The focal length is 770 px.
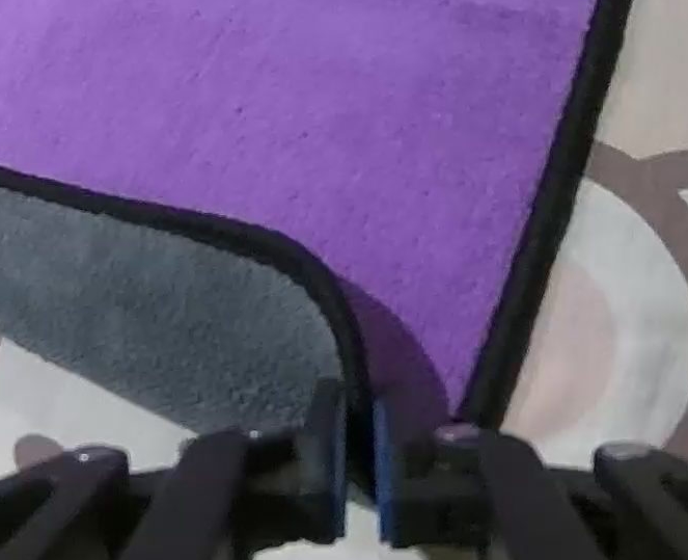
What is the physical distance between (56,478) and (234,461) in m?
0.022

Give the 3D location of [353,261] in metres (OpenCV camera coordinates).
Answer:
(0.002, -0.005, 0.199)

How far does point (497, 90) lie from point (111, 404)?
138 millimetres

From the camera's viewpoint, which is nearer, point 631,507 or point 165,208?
point 631,507

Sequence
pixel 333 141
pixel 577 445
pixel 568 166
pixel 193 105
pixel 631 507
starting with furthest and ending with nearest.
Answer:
pixel 193 105, pixel 333 141, pixel 568 166, pixel 577 445, pixel 631 507

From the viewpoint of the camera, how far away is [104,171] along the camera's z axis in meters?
0.236

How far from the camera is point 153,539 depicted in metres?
0.073

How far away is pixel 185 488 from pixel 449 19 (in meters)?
0.179

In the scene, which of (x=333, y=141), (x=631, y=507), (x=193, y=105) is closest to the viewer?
(x=631, y=507)

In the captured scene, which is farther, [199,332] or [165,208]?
[165,208]

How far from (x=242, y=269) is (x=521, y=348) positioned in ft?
0.226

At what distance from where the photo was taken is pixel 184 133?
0.764ft

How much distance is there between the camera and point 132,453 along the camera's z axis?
7.80 inches

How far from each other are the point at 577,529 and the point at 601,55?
16.6 cm

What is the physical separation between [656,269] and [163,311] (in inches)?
4.78

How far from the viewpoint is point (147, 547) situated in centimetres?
7.1

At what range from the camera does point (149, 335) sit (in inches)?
7.33

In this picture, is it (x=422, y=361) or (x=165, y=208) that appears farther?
(x=165, y=208)

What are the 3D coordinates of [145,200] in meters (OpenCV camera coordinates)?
(-0.060, -0.024, 0.226)

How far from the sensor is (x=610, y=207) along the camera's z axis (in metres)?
0.189

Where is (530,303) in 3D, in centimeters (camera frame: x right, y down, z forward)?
(4.5, 0.6, 18.4)

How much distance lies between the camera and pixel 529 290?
7.23 inches

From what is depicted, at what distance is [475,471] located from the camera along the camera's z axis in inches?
3.73
